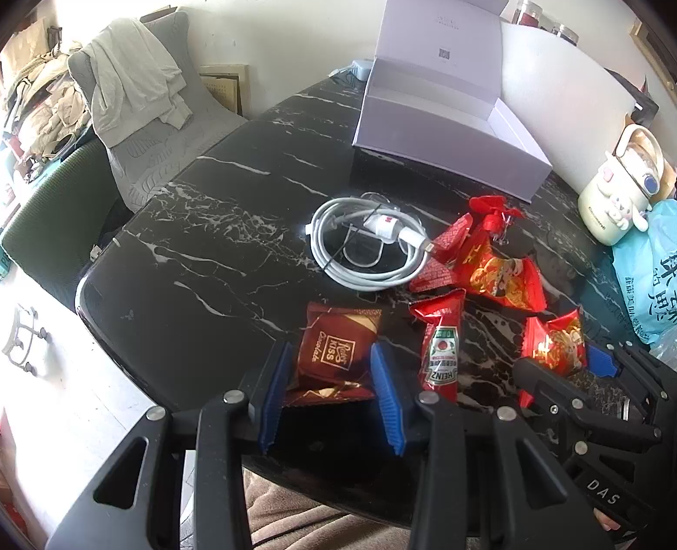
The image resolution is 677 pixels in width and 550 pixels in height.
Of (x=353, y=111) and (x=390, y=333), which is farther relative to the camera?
(x=353, y=111)

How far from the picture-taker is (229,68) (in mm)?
770

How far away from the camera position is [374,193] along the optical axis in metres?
0.234

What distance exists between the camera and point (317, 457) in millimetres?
127

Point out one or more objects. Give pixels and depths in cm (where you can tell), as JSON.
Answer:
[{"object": "brown chocolate packet", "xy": [336, 355], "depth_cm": 12.6}, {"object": "coiled white charging cable", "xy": [366, 252]}, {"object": "red Heinz ketchup sachet", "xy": [440, 350], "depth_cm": 13.7}, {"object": "black marble desk", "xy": [202, 238], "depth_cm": 18.5}]

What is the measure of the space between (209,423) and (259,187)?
202 mm

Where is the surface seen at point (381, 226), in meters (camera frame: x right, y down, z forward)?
(0.027, -0.030, 0.163)

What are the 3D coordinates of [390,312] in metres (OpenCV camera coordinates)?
(0.035, 0.025, 0.176)

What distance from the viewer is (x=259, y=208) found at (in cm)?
20.8

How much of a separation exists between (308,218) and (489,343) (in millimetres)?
171

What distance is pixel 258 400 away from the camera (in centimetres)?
7.5

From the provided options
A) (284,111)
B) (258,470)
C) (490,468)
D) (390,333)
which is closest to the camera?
(490,468)

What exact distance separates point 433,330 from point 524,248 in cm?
18.0

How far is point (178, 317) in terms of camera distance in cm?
15.3

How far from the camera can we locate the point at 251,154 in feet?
0.796

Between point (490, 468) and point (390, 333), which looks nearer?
point (490, 468)

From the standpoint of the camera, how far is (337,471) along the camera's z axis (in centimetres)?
12.3

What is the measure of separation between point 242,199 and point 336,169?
95 mm
